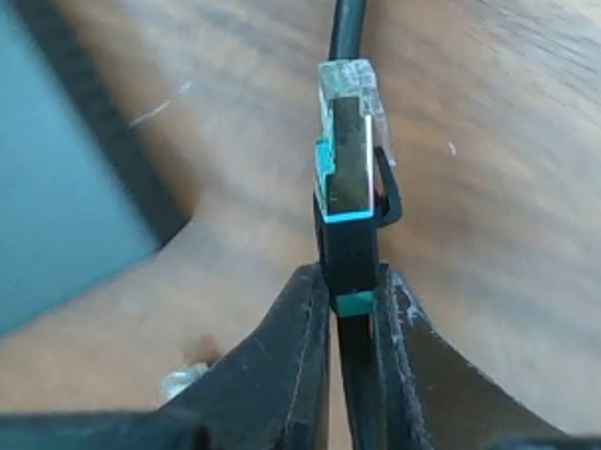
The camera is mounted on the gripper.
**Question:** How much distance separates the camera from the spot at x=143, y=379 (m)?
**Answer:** roughly 0.202 meters

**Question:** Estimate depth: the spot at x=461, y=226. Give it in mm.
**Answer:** roughly 179 millimeters

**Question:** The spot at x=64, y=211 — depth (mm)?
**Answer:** roughly 164 millimeters

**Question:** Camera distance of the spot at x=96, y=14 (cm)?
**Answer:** roughly 17.7 centimeters

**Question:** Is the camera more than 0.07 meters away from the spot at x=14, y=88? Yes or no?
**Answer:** yes

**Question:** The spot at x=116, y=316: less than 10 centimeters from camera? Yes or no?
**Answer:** no

